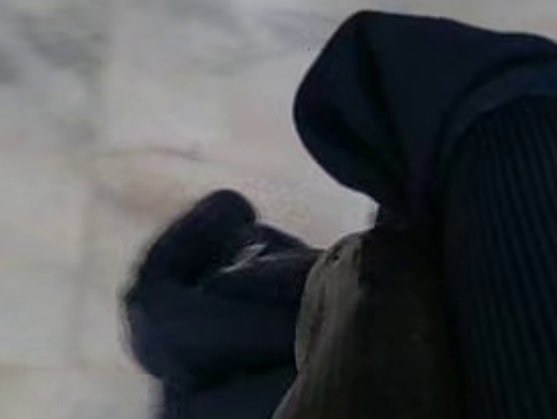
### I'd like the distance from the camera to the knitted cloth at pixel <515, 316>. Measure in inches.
2.4 inches

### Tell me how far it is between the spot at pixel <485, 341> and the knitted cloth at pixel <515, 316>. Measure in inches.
0.1 inches

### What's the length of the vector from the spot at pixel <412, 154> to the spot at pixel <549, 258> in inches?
0.8 inches

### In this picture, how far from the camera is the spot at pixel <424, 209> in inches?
2.9 inches

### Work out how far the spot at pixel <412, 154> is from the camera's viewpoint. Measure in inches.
3.0 inches

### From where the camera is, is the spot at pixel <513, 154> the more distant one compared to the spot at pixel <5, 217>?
No

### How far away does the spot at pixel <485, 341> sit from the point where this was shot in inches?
2.4 inches

